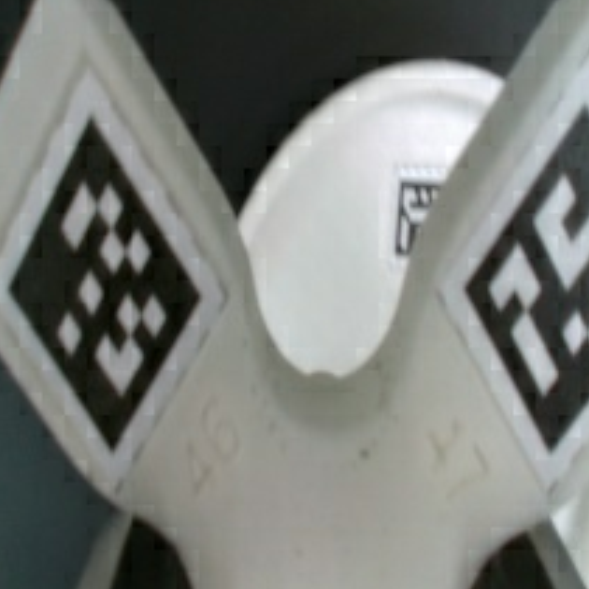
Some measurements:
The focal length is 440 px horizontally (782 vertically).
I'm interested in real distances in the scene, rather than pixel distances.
As the crow flies, the point at [279, 77] to the point at [326, 444] is 14.1 centimeters.
The real-world distance between the point at [49, 520] and the point at [399, 138] is approximately 19.4 centimeters.
Measured from the camera, the point at [279, 77] is 19.2 centimeters away.
The distance between the lens and the point at [49, 520] is 21.7 centimeters.
The nearer to the camera, of the point at [458, 79] and the point at [326, 444], is the point at [326, 444].
